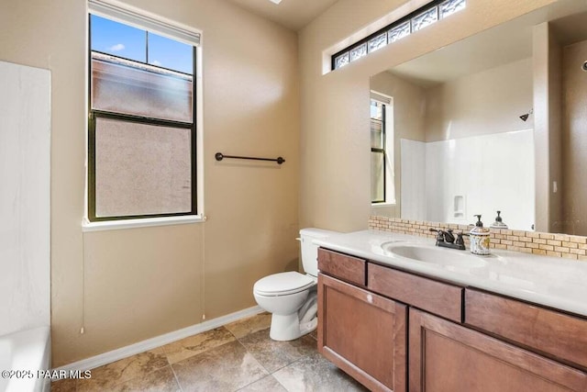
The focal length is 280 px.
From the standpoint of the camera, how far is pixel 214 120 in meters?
2.26

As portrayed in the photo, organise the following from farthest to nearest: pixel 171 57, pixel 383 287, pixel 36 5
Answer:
pixel 171 57 > pixel 36 5 > pixel 383 287

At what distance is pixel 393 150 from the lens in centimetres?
201

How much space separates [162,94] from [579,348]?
255 centimetres

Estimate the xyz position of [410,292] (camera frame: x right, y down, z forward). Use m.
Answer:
(0.51, 0.42, 1.23)

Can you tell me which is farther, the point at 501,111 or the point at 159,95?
the point at 159,95

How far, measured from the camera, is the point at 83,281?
1.78 m

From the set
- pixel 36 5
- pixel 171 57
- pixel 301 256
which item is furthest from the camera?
pixel 301 256

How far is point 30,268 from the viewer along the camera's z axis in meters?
1.61

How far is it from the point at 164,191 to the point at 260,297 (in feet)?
3.51

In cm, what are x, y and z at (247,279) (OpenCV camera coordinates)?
(-41, 74, 249)

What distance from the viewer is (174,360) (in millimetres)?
1872

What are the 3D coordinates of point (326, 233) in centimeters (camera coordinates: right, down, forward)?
(27, 31, 232)

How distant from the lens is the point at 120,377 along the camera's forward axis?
1702 millimetres

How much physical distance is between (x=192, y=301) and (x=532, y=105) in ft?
8.16

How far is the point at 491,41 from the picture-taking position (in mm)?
1496

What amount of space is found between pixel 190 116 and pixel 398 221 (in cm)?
179

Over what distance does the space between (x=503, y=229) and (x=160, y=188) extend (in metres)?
2.20

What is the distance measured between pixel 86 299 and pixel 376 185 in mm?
2106

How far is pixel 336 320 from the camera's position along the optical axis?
1.62 metres

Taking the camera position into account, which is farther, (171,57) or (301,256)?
(301,256)

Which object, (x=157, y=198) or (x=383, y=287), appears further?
(x=157, y=198)

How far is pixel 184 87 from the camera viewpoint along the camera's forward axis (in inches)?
87.7
